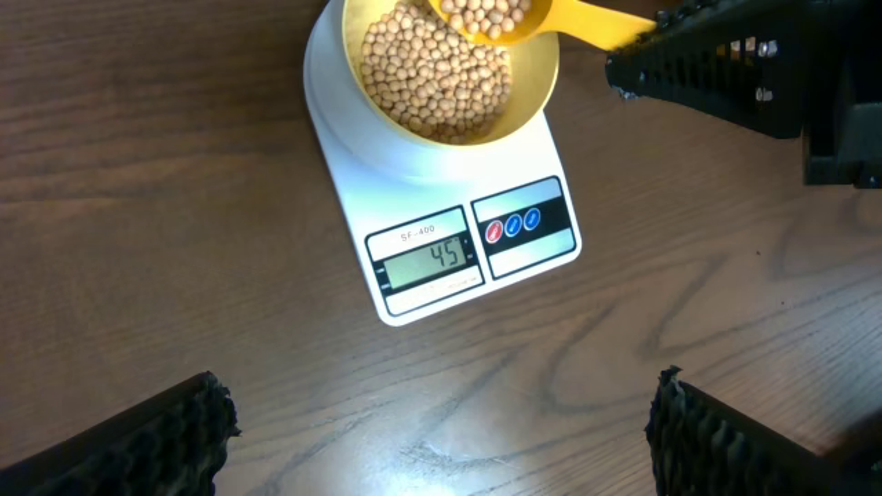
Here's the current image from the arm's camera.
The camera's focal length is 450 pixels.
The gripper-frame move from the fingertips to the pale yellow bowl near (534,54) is 53 millimetres to the right, 59 millimetres up and 218 millimetres forward.
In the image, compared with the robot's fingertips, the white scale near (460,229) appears higher.
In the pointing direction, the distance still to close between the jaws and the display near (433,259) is 188 millimetres.
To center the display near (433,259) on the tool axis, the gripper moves 7 millimetres to the left and 63 millimetres down.
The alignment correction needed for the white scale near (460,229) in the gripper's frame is 11 millimetres to the right and 46 millimetres down.
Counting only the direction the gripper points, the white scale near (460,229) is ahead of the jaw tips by 199 millimetres.
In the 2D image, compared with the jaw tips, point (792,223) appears higher.
